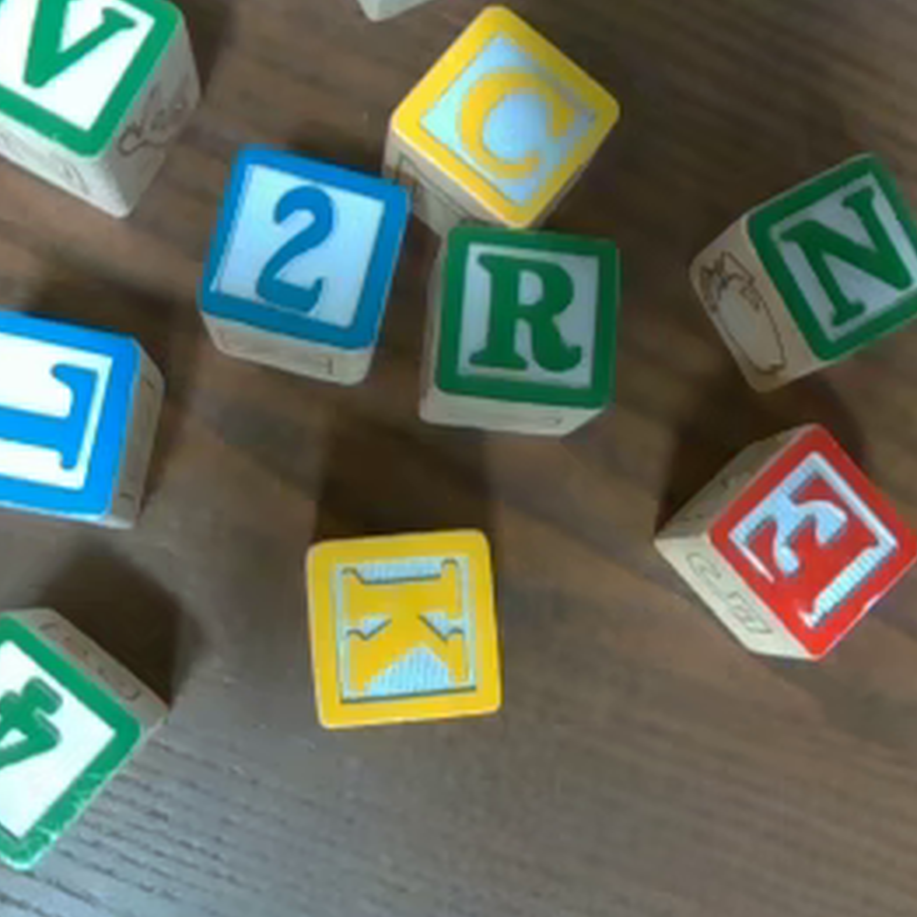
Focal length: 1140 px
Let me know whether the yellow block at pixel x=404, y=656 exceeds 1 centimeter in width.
yes
